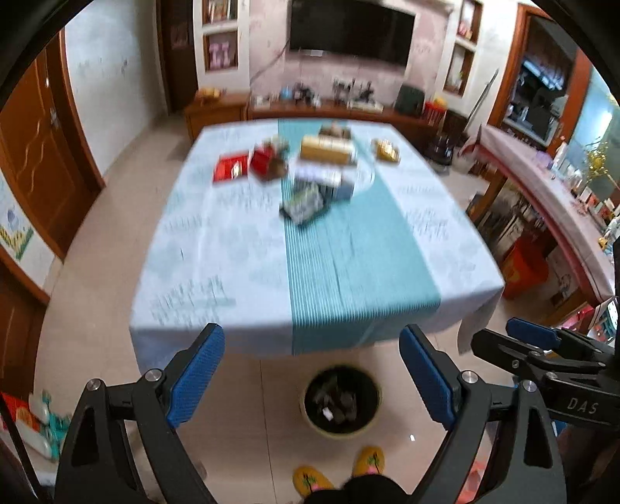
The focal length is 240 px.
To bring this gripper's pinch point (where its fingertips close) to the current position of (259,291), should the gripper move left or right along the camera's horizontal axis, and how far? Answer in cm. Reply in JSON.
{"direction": "left", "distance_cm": 6.7}

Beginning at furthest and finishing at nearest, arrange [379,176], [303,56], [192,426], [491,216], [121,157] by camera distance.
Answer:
[121,157], [303,56], [491,216], [192,426], [379,176]

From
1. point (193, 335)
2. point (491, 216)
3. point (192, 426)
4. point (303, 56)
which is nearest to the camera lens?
point (193, 335)

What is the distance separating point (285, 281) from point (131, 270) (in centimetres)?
121.3

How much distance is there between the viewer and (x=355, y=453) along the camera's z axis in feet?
2.168

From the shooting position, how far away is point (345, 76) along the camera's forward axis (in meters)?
1.671

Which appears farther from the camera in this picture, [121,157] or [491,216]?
[121,157]

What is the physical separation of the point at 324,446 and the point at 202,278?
0.767 meters

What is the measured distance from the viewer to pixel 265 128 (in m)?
0.633

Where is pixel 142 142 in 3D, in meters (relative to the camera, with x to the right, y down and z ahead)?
(-1.930, -1.386, 2.021)

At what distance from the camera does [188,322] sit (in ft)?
0.924

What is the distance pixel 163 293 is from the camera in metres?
0.303

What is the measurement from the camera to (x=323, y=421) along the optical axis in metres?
0.691

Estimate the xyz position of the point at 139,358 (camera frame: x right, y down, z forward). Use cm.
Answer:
(-28.7, 16.3, 30.6)

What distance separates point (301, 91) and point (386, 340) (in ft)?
6.419

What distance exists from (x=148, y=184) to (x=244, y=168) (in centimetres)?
160.4

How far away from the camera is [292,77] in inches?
64.54

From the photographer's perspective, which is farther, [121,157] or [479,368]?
[121,157]

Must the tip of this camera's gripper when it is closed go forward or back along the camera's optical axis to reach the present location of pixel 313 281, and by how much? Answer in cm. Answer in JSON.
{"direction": "forward", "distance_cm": 20.3}

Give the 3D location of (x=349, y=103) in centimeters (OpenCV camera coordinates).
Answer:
(34.2, -132.4, 165.6)

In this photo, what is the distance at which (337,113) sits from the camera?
1632 mm

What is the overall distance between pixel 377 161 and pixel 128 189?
1951 millimetres

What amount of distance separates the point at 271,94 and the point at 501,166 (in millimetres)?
1890

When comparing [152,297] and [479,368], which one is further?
[479,368]

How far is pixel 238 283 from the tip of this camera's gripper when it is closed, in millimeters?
216

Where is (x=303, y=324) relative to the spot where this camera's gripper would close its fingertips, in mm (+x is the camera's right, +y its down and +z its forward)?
(-7, 46, 169)

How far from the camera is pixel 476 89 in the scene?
147.1 centimetres
